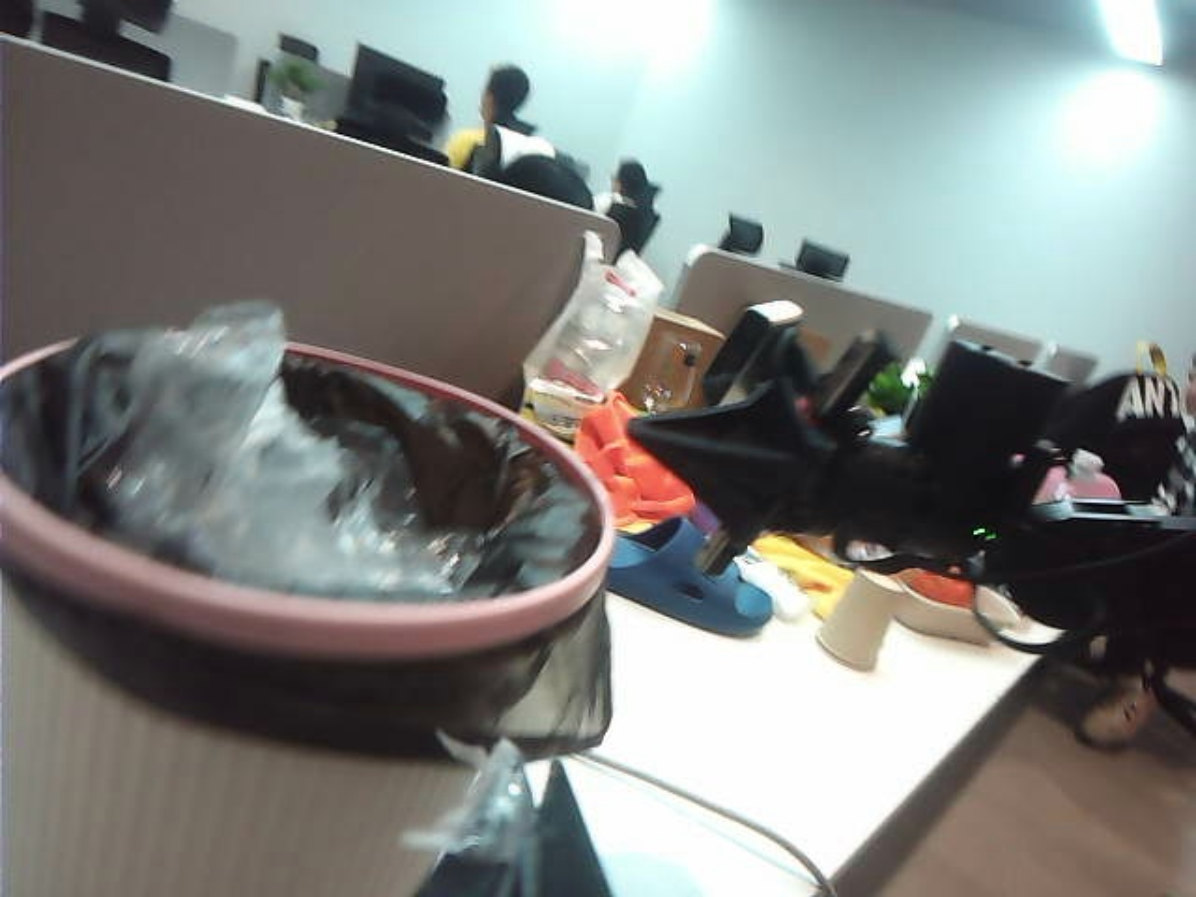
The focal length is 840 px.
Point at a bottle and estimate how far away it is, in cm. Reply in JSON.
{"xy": [589, 344], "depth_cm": 114.3}
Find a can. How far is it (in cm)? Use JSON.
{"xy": [189, 806], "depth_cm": 27.1}
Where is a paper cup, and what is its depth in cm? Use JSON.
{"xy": [860, 619], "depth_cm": 97.7}
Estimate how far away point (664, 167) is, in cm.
589.8
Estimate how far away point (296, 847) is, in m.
0.283
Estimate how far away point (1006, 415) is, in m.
0.417
